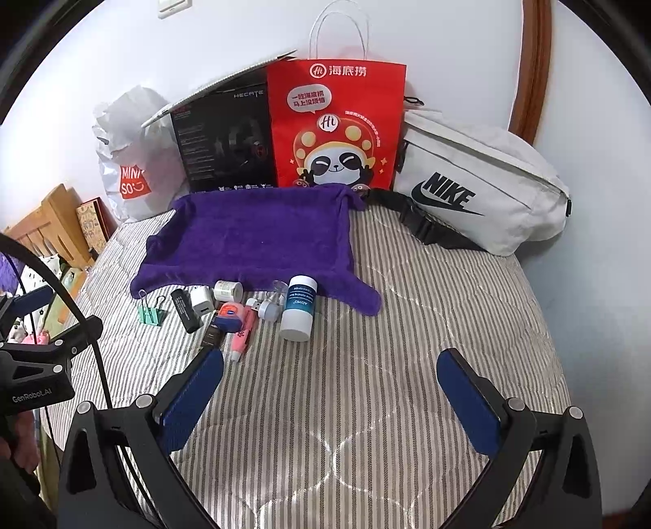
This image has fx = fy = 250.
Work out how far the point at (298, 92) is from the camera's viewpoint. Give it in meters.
0.330 meters.
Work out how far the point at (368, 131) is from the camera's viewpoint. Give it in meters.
0.383 meters.
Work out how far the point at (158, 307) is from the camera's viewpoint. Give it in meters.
0.317 meters.
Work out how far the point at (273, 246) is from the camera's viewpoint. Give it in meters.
0.389 meters.
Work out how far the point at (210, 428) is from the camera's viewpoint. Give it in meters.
0.216 meters.
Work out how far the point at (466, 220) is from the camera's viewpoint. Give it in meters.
0.379 meters.
